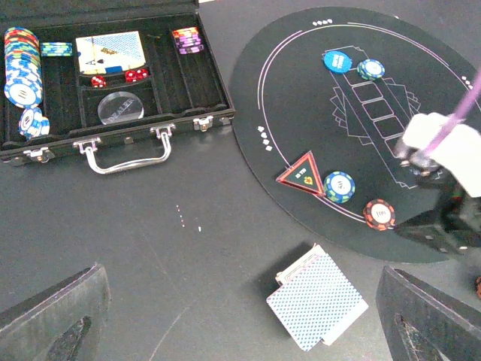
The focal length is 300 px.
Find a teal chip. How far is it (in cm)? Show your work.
Pixel: (370, 69)
Endpoints: (360, 75), (381, 64)
Size in pixels = sqrt((381 - 360)**2 + (75 - 64)**2) = 24 px
Real size ~ 4.2 cm
Depth = focal length * real size / size in pixels = 300 * 4.2 / 24 = 52.5 cm
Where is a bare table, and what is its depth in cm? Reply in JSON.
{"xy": [150, 256], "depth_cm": 35.0}
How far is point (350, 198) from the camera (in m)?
0.407
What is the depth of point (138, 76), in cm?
43.0
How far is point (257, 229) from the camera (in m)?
0.377
